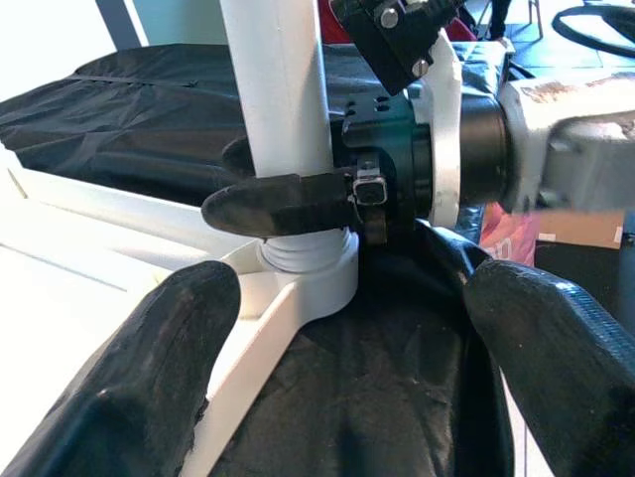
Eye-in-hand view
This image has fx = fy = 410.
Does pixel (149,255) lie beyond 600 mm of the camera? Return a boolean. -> False
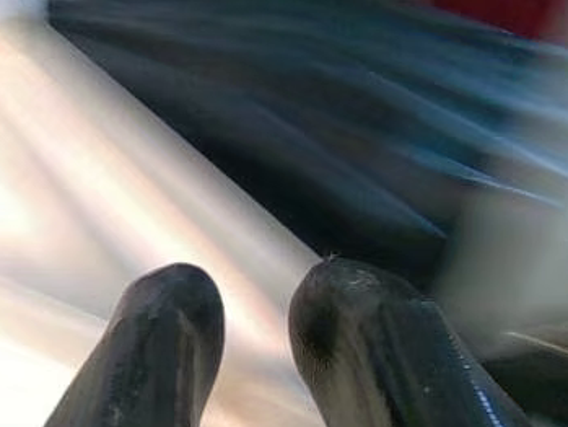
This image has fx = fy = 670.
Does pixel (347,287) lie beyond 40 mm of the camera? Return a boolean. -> True
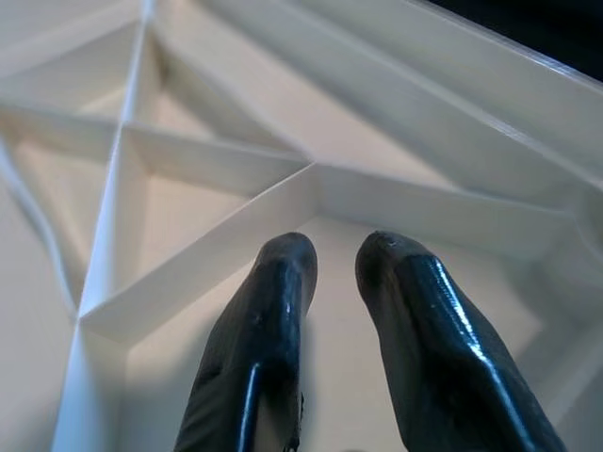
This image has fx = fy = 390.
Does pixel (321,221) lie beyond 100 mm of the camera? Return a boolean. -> True
